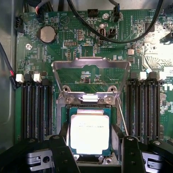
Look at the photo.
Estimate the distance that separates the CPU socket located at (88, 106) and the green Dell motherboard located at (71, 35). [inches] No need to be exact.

3

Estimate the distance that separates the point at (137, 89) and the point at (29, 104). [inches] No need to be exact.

5

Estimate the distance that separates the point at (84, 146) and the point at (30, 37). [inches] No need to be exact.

6

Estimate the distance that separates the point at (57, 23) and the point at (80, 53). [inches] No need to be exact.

2

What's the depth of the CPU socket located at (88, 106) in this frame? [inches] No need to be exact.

6

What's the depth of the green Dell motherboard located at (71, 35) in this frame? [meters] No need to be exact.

0.17

